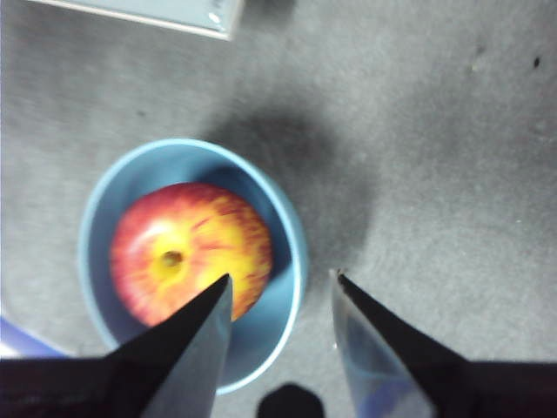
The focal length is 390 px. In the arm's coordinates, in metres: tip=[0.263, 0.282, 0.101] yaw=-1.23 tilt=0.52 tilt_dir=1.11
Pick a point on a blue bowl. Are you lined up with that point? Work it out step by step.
Blue bowl: at (157, 165)
Where the gripper would land: (342, 254)
Offset right in the picture: about -0.085 m
Offset up in the picture: about 0.046 m
Picture right, in the arm's axes = (cos(yaw), sin(yaw)) = (cos(-1.23), sin(-1.23)) = (0.334, -0.942)
Picture up, in the arm's axes = (-sin(yaw), cos(yaw)) = (0.942, 0.334)
Move = offset right * picture right + offset up * picture up = -0.085 * (0.334, -0.942) + 0.046 * (0.942, 0.334) = (0.015, 0.095) m
Target = tip + move = (0.263, 0.282) + (0.015, 0.095) = (0.278, 0.377) m
Distance to move = sqrt(0.015^2 + 0.095^2) = 0.096 m
Lined up (within 0.02 m)? 0.096 >= 0.02, so no
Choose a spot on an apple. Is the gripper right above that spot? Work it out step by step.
Apple: at (186, 234)
Where the gripper would land: (342, 254)
Offset right in the picture: about -0.055 m
Offset up in the picture: about 0.013 m
Picture right, in the arm's axes = (cos(yaw), sin(yaw)) = (cos(-1.23), sin(-1.23)) = (0.334, -0.942)
Picture up, in the arm's axes = (-sin(yaw), cos(yaw)) = (0.942, 0.334)
Move = offset right * picture right + offset up * picture up = -0.055 * (0.334, -0.942) + 0.013 * (0.942, 0.334) = (-0.006, 0.056) m
Target = tip + move = (0.263, 0.282) + (-0.006, 0.056) = (0.257, 0.338) m
Distance to move = sqrt((-0.006)^2 + 0.056^2) = 0.056 m
Lined up (within 0.02 m)? 0.056 >= 0.02, so no
